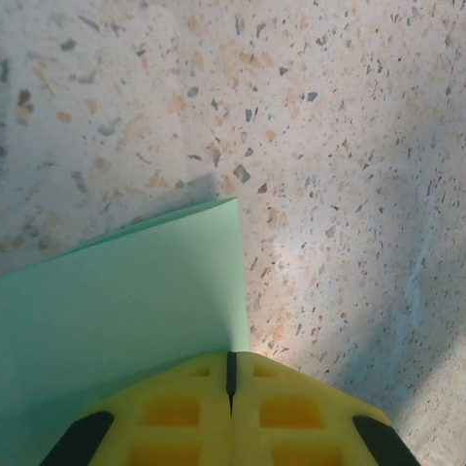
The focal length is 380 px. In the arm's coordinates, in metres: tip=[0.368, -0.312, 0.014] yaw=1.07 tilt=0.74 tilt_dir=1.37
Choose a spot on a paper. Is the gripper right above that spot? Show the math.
Paper: pixel (20, 351)
Going straight down, the gripper lands at: (224, 365)
Error right in the image ≈ -0.044 m
Error up in the image ≈ 0.023 m
Image right, in the arm's axes = (cos(yaw), sin(yaw)) = (cos(1.07), sin(1.07)) = (0.480, 0.877)
Image up, in the arm's axes = (-sin(yaw), cos(yaw)) = (-0.877, 0.480)
Move = error right · image right + error up · image up = -0.044 · (0.480, 0.877) + 0.023 · (-0.877, 0.480) = (-0.041, -0.028) m
New position = tip + move = (0.368, -0.312) + (-0.041, -0.028) = (0.327, -0.340) m
Distance to move = √((-0.041)² + (-0.028)²) = 0.050 m
Lined up (within 0.02 m)? 0.050 ≥ 0.02, so no
